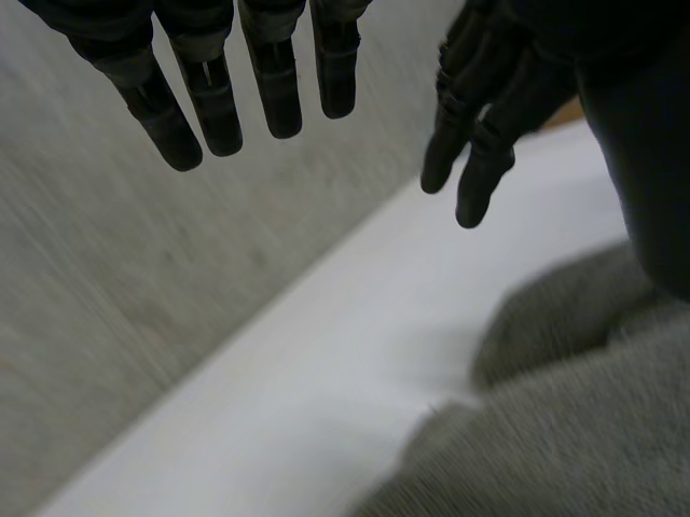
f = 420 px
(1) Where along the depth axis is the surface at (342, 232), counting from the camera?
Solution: It's 77 cm away.
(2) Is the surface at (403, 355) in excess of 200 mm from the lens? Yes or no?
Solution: Yes
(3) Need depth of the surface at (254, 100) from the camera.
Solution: 68 cm, roughly.
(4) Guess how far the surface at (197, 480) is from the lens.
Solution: It's about 37 cm away.
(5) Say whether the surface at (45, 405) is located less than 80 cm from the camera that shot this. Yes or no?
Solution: Yes
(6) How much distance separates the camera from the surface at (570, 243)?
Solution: 45 cm from the camera.
